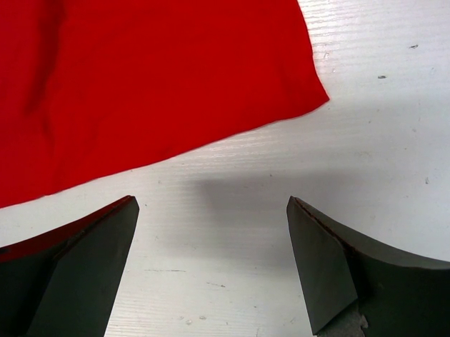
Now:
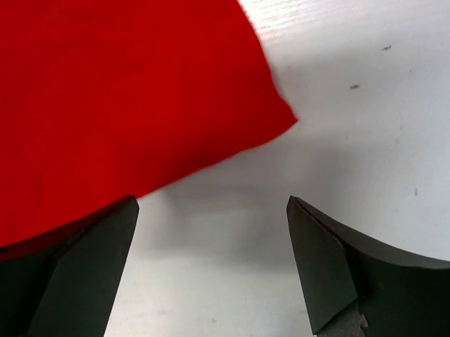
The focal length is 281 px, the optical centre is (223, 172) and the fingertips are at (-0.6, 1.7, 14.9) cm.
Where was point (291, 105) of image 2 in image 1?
[325, 85]
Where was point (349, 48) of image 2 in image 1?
[381, 43]
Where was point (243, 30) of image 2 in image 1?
[294, 17]
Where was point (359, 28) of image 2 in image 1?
[392, 26]
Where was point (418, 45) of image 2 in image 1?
[441, 46]
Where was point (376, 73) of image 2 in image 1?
[402, 67]
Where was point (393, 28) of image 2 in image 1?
[422, 29]
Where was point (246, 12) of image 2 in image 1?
[299, 3]
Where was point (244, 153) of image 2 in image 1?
[279, 125]
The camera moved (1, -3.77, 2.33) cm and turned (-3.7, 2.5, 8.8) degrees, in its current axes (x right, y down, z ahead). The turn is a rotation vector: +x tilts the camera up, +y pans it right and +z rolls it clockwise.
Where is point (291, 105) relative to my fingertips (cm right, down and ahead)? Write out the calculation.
In image 1: (325, 85)
Lens distortion: small
With the camera's turn undone = (325, 85) rotated by (3.7, -2.5, -8.8) degrees = (298, 52)
Disparity in y = 52 − 105 = -53 px
Pixels from centre = 52 − 172 = -120 px
Depth = (focal length × move down − pixels from centre × move ahead) ÷ disparity = (281 × (-3.77) − (-120) × 2.33) ÷ (-53) = (-1059.37 − (-279.6)) ÷ (-53) = -779.77 ÷ (-53) = 14.7 cm
Right of the camera = (x − centre x) × depth ÷ focal length = (291 − 223) × 14.7 ÷ 281 = 3.6 cm
Down from the camera = (y − centre y) × depth ÷ focal length = (105 − 172) × 14.7 ÷ 281 = -3.5 cm
Offset = (right, down, depth) − fingertips = (3.6, -3.5, 14.7) − (-0.6, 1.7, 14.9) = (4.2, -5.2, -0.2) cm
Is that point where the fingertips would close? no
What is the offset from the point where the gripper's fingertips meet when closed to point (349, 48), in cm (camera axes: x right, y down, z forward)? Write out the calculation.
In image 1: (381, 43)
Lens distortion: small
With the camera's turn undone = (381, 43) rotated by (3.7, -2.5, -8.8) degrees = (347, 1)
Disparity in y = 1 − 48 = -47 px
Pixels from centre = 1 − 172 = -171 px
Depth = (focal length × move down − pixels from centre × move ahead) ÷ disparity = (281 × (-3.77) − (-171) × 2.33) ÷ (-47) = (-1059.37 − (-398.43)) ÷ (-47) = -660.94 ÷ (-47) = 14.1 cm
Right of the camera = (x − centre x) × depth ÷ focal length = (349 − 223) × 14.1 ÷ 281 = 6.3 cm
Down from the camera = (y − centre y) × depth ÷ focal length = (48 − 172) × 14.1 ÷ 281 = -6.2 cm
Offset = (right, down, depth) − fingertips = (6.3, -6.2, 14.1) − (-0.6, 1.7, 14.9) = (6.9, -7.9, -0.8) cm
Is that point where the fingertips would close? no
